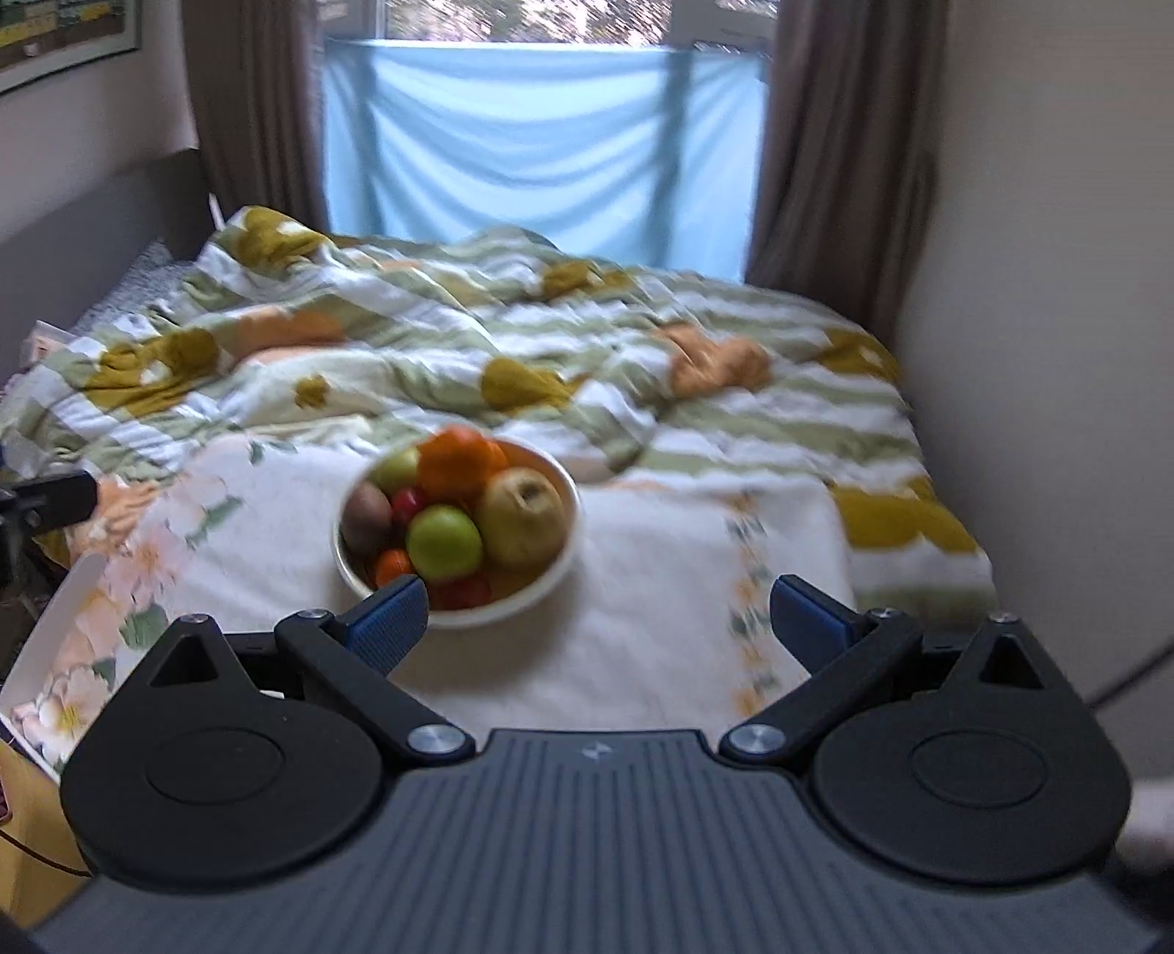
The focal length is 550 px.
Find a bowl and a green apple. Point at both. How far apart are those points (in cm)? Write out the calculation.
Bowl: at (519, 588), depth ≈ 38.0 cm
Green apple: at (442, 538), depth ≈ 35.4 cm
Offset across the image ≈ 6.3 cm
Depth offset = 38.0 − 35.4 = 2.6 cm
Total distance = √(offset across the image² + depth offset²) = √(6.3² + 2.6²) = 6.8 cm
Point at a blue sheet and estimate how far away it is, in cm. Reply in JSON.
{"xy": [625, 153], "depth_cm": 136.3}
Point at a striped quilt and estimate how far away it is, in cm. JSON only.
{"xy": [299, 336], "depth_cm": 93.3}
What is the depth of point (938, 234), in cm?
101.3
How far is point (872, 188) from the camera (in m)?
1.143
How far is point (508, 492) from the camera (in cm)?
38.5
